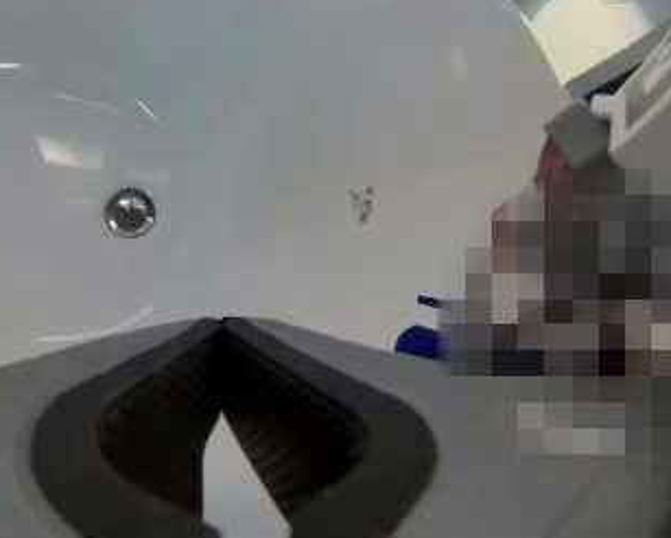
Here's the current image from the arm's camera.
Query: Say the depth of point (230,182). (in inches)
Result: 14.9 inches from the camera.
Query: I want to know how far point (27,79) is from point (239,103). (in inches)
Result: It comes to 11.1 inches.
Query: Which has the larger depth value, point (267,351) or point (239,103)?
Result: I'd go with point (239,103).
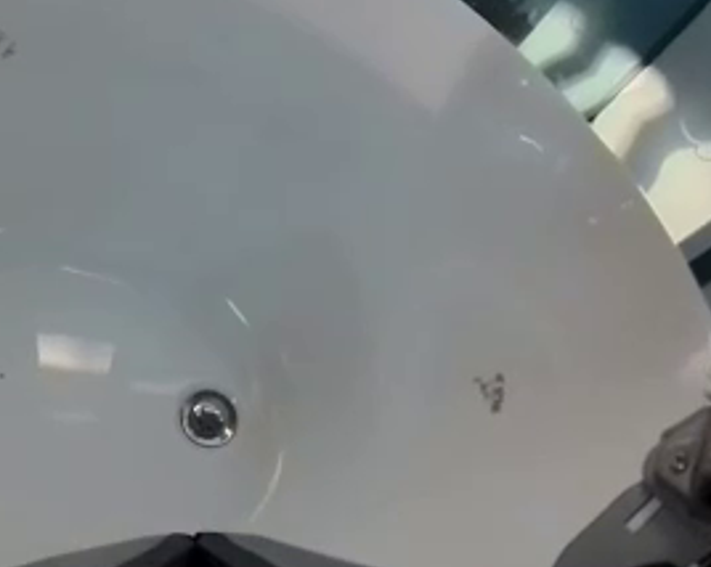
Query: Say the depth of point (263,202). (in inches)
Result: 16.4 inches from the camera.
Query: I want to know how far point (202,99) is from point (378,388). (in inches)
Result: It comes to 13.1 inches.
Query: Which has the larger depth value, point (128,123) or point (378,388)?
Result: I'd go with point (378,388).
